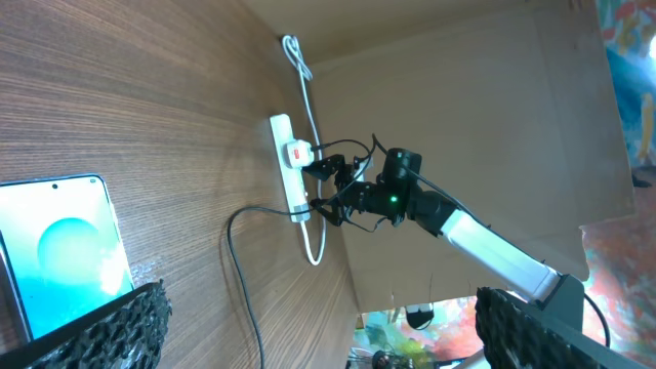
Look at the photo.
In the photo, does the phone appear to the left of the hand? (yes/no)
Yes.
Along the approach vector, what's the offset from the TCP to the phone?
About 93 millimeters, forward only.
